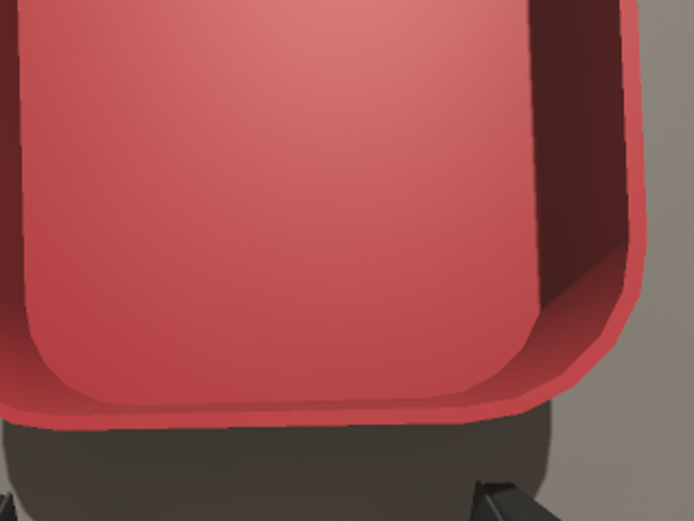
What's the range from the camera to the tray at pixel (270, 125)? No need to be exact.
Approx. 143 millimetres.
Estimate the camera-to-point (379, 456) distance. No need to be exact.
Approx. 134 millimetres.
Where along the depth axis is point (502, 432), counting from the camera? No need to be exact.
Approx. 136 millimetres.
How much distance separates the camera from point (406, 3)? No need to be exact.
Approx. 148 millimetres.
